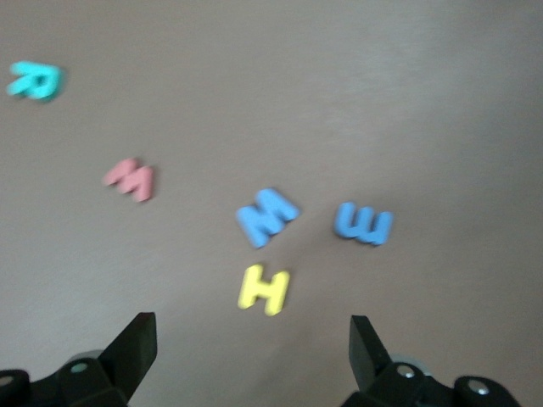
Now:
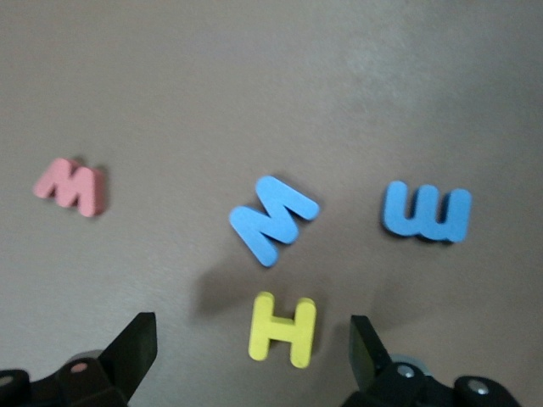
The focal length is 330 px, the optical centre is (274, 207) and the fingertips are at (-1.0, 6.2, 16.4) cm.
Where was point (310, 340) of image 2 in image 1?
[282, 298]
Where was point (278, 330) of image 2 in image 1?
[260, 290]
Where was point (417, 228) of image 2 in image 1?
[356, 233]
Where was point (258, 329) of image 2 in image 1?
[247, 288]
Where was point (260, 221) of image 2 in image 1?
[257, 218]
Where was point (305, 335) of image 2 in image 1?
[278, 294]
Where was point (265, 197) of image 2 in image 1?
[263, 202]
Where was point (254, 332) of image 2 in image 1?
[243, 290]
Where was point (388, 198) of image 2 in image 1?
[340, 212]
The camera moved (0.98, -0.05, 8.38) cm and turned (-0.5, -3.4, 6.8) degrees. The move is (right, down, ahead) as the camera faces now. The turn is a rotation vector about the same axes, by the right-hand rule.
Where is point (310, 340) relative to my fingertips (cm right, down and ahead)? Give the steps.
Same point in image 1: (282, 298)
Lens distortion: small
With the camera's turn undone = (282, 298) rotated by (0.5, 3.4, -6.8) degrees = (312, 293)
Parallax in y = 293 - 340 = -47 px
Pixels from centre = 293 - 207 = 86 px
Depth = (focal length · move down - pixels from centre · move ahead) / parallax = (330 · (-0.05) - 86 · 8.38) / (-47) = (-16.5 - 720.68) / (-47) = -737.18 / (-47) = 15.7 cm
Right of the camera = (x - centre x) · depth / focal length = (310 - 274) · 15.7 / 330 = 1.7 cm
Down from the camera = (y - centre y) · depth / focal length = (340 - 207) · 15.7 / 330 = 6.3 cm
Offset = (right, down, depth) - fingertips = (1.7, 6.3, 15.7) - (-1.0, 6.2, 16.4) = (2.7, 0.1, -0.7) cm
Would the fingertips close on that exact spot? maybe
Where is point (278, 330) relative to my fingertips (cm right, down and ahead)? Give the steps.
Same point in image 1: (260, 290)
Lens distortion: small
With the camera's turn undone = (260, 290) rotated by (0.5, 3.4, -6.8) degrees = (289, 287)
Parallax in y = 287 - 330 = -43 px
Pixels from centre = 287 - 207 = 80 px
Depth = (focal length · move down - pixels from centre · move ahead) / parallax = (330 · (-0.05) - 80 · 8.38) / (-43) = (-16.5 - 670.4) / (-43) = -686.9 / (-43) = 16.0 cm
Right of the camera = (x - centre x) · depth / focal length = (278 - 274) · 16.0 / 330 = 0.2 cm
Down from the camera = (y - centre y) · depth / focal length = (330 - 207) · 16.0 / 330 = 6.0 cm
Offset = (right, down, depth) - fingertips = (0.2, 6.0, 16.0) - (-1.0, 6.2, 16.4) = (1.2, -0.2, -0.4) cm
Would the fingertips close on that exact spot? yes
